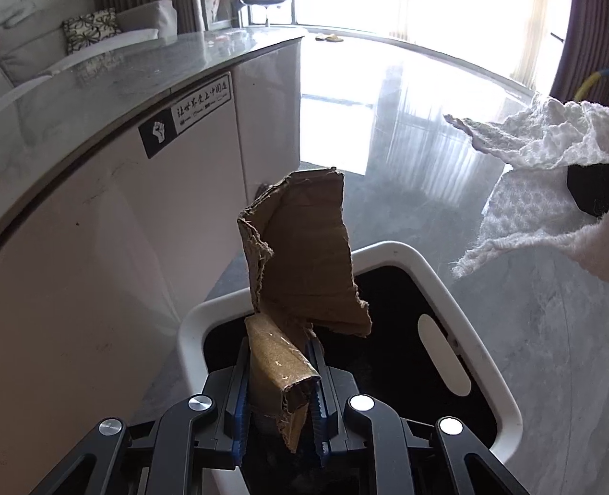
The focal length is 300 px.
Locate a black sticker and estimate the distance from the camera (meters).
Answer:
(185, 120), 0.205 meters

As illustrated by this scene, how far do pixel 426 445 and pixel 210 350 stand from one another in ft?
0.542

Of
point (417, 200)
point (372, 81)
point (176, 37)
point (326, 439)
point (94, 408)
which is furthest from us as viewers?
point (372, 81)

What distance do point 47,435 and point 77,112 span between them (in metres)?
0.252

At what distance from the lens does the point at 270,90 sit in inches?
12.45

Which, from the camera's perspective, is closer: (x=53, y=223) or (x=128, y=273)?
(x=53, y=223)

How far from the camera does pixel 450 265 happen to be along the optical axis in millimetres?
598

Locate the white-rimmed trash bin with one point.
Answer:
[484, 358]

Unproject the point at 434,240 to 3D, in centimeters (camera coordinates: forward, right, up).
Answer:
(64.7, 30.4, 2.2)

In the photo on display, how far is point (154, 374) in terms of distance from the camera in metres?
0.262

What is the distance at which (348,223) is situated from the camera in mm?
669

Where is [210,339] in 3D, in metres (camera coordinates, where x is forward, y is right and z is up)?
(0.191, -0.065, -0.063)

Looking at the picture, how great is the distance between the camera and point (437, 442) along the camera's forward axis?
0.188 ft

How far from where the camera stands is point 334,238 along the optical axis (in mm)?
125

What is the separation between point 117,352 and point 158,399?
0.858 ft

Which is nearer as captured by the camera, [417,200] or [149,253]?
[149,253]

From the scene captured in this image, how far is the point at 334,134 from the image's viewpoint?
97.9 cm

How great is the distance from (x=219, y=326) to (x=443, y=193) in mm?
776

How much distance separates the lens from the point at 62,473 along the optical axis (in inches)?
1.33
